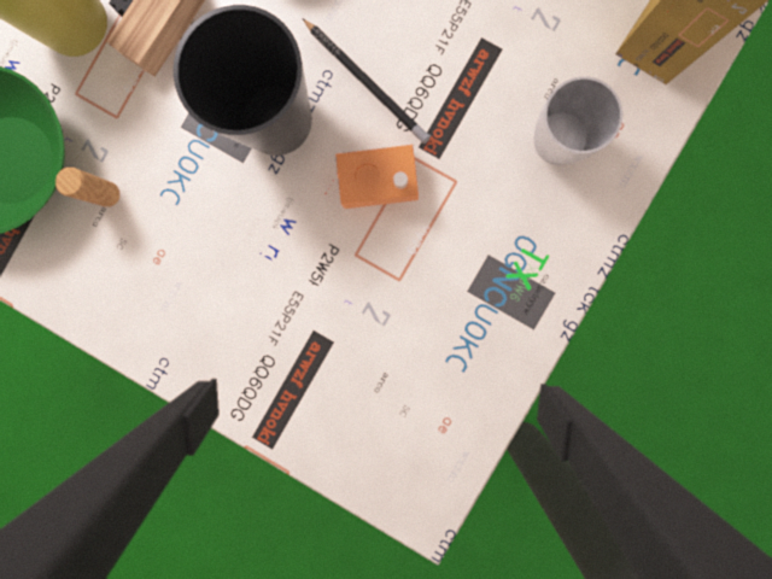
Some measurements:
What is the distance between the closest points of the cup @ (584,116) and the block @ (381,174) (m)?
0.092 m.
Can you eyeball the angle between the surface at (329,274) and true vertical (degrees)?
90°.
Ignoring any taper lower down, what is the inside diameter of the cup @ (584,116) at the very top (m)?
0.049 m.
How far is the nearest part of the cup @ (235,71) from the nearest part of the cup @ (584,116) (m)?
0.165 m.
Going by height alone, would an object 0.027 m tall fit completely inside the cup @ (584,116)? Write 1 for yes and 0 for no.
1
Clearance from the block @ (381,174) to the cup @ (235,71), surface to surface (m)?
0.030 m.
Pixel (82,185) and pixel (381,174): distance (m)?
0.223 m.
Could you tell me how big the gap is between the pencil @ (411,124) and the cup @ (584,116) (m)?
0.081 m.
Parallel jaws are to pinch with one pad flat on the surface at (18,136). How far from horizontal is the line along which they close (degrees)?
90°.
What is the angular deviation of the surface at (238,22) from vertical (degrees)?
8°.
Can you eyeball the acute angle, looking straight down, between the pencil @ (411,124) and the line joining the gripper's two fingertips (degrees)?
44°.
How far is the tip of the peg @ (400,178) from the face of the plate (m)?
0.011 m.
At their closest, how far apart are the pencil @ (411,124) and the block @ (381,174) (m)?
0.010 m.
